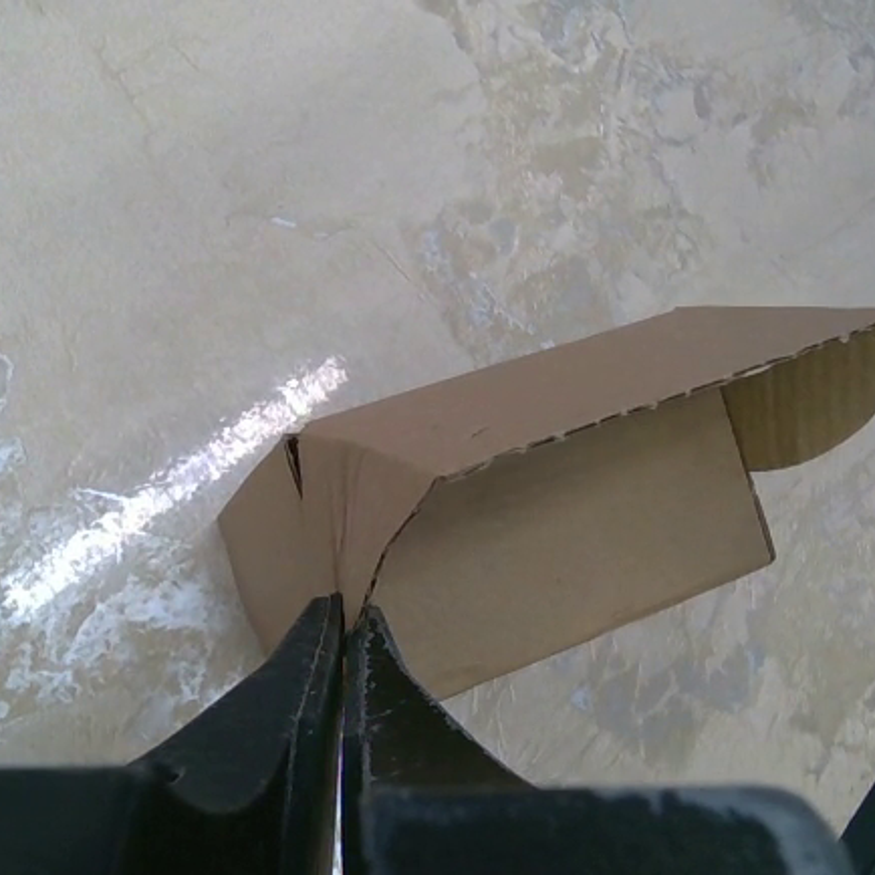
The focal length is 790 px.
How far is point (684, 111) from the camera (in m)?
0.362
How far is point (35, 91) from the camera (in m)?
0.258
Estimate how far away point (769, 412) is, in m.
0.182
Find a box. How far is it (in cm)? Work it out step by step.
Location: (523, 505)
Edge pixels: (546, 351), (628, 619)
Apparent size = sqrt((628 - 546)^2 + (619 - 351)^2) = 280 px
Physical size: about 6.5 cm
Depth = focal length * physical size / apparent size = 790 * 6.5 / 280 = 18.3 cm
